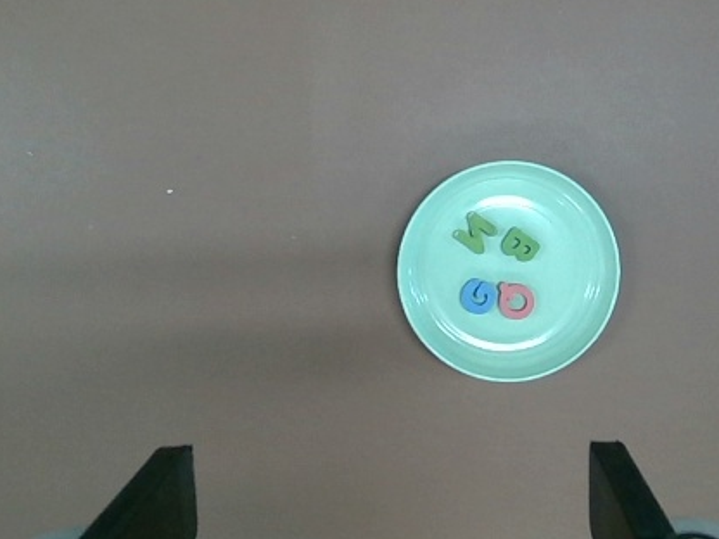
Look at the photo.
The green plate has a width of 19.7 centimeters.
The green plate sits 61.4 centimeters from the camera.
